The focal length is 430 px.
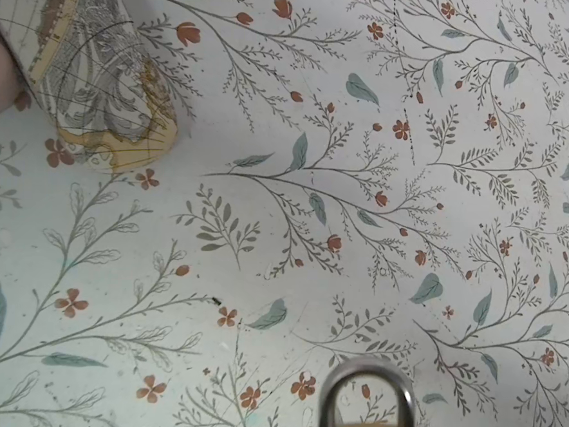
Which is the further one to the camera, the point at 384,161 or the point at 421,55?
the point at 421,55

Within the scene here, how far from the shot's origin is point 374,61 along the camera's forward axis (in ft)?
1.158

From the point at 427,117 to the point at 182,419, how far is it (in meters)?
0.280

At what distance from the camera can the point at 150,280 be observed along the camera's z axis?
0.278 m

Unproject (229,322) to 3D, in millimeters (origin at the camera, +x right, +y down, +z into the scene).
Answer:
(-32, 64, 287)

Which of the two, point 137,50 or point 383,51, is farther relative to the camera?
point 383,51

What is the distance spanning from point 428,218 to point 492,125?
12.1 centimetres

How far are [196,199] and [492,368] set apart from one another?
10.73 inches

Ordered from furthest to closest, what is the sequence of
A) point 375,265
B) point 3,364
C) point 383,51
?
point 383,51, point 375,265, point 3,364

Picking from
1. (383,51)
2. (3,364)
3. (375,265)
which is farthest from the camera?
(383,51)

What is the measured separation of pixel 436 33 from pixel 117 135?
0.284m

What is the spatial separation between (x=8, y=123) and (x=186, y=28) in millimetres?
116

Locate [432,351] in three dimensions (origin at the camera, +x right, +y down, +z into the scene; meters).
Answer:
(0.119, 0.103, 0.329)

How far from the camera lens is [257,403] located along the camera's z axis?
28.5 centimetres

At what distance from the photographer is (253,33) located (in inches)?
12.68

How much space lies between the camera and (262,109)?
31.6cm

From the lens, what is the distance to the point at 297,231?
310 mm

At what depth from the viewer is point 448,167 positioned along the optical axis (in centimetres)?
36.2

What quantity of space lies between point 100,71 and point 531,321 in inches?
14.95

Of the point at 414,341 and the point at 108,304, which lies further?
the point at 414,341

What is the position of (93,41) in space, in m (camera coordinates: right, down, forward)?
(-0.096, -0.085, 0.252)

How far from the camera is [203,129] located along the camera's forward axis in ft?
0.987

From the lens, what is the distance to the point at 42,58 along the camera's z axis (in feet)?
0.800
